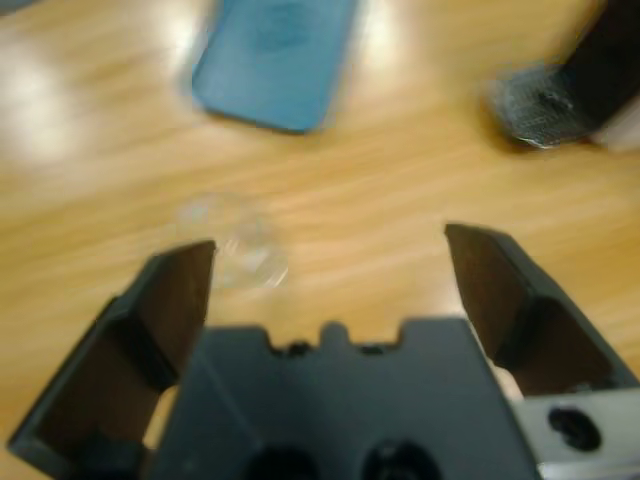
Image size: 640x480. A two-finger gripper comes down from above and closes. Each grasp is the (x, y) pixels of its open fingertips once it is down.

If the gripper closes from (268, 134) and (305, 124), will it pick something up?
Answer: No

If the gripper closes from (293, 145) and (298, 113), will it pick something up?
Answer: Yes

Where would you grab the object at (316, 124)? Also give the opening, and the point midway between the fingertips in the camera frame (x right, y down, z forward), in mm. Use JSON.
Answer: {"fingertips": [[285, 154], [286, 105]], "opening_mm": 57, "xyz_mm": [-43, -139, 317]}

